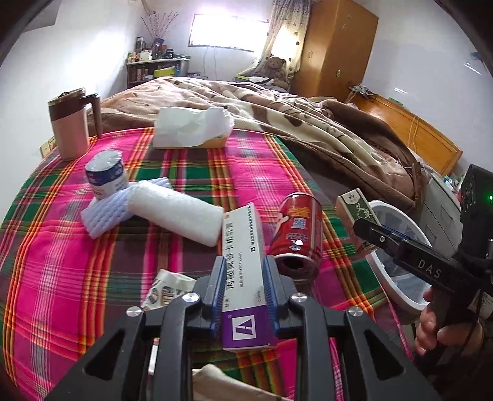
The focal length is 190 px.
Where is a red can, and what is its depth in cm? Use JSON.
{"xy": [297, 234], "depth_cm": 15.8}
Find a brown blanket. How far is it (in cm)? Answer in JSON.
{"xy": [308, 123], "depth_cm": 65.9}
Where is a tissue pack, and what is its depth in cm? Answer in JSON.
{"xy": [191, 126], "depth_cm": 29.0}
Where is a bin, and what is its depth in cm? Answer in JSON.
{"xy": [397, 216], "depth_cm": 32.1}
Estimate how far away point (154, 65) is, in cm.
162.3
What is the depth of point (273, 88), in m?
1.94
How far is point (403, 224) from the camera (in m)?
0.32
